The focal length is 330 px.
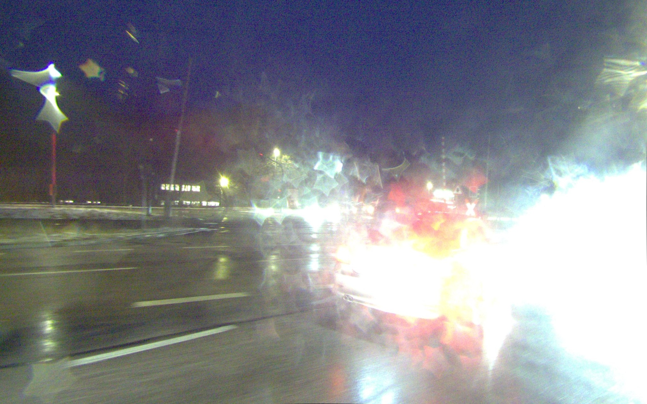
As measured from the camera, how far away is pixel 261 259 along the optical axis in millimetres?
9067

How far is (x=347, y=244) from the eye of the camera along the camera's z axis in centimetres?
398

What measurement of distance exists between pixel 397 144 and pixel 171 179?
52.1 m

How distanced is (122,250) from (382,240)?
896 cm

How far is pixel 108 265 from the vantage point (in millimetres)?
7549

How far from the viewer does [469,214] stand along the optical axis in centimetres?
2007

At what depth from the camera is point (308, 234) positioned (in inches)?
621

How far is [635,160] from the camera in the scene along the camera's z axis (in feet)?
45.6

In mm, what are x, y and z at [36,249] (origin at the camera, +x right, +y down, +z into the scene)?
(-8009, 1195, 9166)

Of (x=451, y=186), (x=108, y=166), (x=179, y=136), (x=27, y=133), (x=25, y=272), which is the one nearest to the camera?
(x=25, y=272)

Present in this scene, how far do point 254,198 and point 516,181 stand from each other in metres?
41.8

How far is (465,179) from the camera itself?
65.2ft

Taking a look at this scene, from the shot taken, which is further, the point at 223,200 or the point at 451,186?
the point at 223,200

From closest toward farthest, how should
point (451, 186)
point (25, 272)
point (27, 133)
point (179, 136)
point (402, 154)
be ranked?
point (25, 272), point (451, 186), point (179, 136), point (27, 133), point (402, 154)

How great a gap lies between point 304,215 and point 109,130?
82.5 feet

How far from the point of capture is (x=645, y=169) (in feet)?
45.4

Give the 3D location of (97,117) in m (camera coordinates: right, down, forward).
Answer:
(-27.36, -10.00, 39.81)

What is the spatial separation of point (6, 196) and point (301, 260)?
4622 cm

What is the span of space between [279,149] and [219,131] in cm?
895

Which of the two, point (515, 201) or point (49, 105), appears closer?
point (49, 105)

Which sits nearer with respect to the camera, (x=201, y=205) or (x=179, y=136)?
(x=179, y=136)

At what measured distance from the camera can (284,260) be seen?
30.1ft

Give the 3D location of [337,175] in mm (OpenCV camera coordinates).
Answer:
(2279, -5310, 63109)
